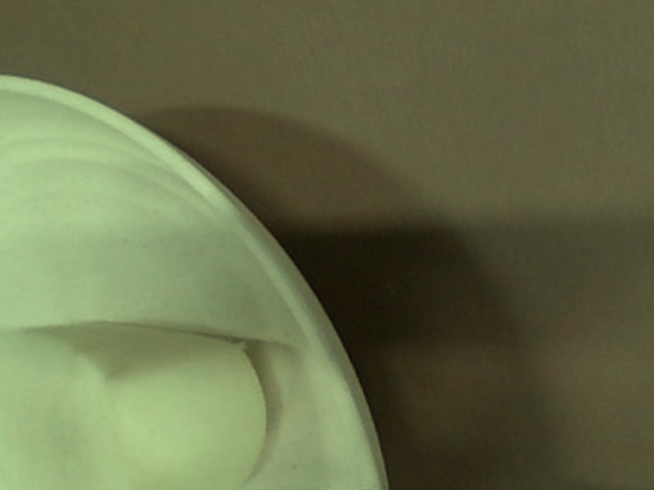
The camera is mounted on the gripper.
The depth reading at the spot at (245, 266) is 0.180 m.
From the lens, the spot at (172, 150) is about 0.164 m away.
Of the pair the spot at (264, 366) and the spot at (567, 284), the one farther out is the spot at (264, 366).
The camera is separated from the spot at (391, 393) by 0.178 m.
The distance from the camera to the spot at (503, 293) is 0.162 m.
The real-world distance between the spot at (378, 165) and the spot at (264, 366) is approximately 0.057 m.
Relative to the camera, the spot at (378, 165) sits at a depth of 0.172 m.
